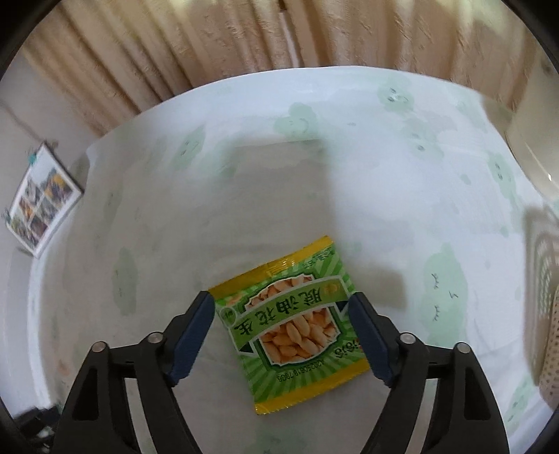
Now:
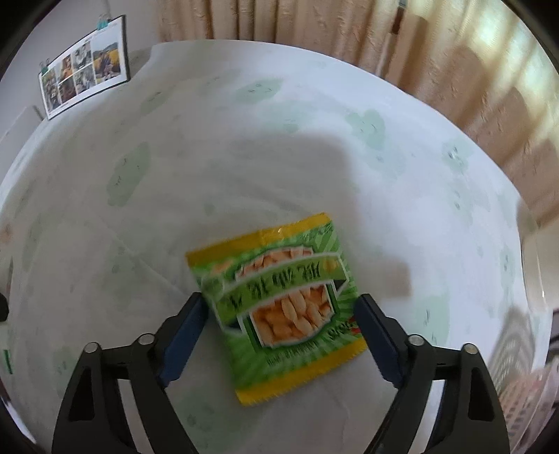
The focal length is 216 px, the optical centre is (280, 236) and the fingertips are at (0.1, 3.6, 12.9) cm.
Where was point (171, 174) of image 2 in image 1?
[157, 268]
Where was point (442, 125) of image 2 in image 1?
[368, 75]
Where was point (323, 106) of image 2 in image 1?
[250, 129]
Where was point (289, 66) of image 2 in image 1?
[202, 108]
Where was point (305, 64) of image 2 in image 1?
[215, 98]
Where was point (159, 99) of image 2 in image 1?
[116, 199]
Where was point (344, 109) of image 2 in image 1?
[269, 120]
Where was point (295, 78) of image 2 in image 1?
[213, 117]
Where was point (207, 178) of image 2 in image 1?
[183, 259]
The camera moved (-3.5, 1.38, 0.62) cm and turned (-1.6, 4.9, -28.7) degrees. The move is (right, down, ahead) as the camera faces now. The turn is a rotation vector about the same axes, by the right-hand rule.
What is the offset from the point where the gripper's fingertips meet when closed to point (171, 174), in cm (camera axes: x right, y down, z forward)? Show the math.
Match in image 1: (157, 268)
Lens distortion: too large to triangulate
Depth ≈ 15.0 cm
Right of the camera ≈ -8.6 cm
Down from the camera ≈ -5.0 cm
From the fingertips = (right, down, depth) - fingertips = (-8.6, -5.0, 15.0) - (0.1, 3.6, 12.9) = (-8.7, -8.6, 2.1) cm
Would the fingertips close on that exact spot? no
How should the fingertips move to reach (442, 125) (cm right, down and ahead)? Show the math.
Match in image 1: (368, 75)
Lens distortion: too large to triangulate
Depth ≈ 17.9 cm
Right of the camera ≈ 19.5 cm
Down from the camera ≈ -13.4 cm
From the fingertips = (right, down, depth) - fingertips = (19.5, -13.4, 17.9) - (0.1, 3.6, 12.9) = (19.4, -17.0, 5.0) cm
Would the fingertips close on that exact spot? no
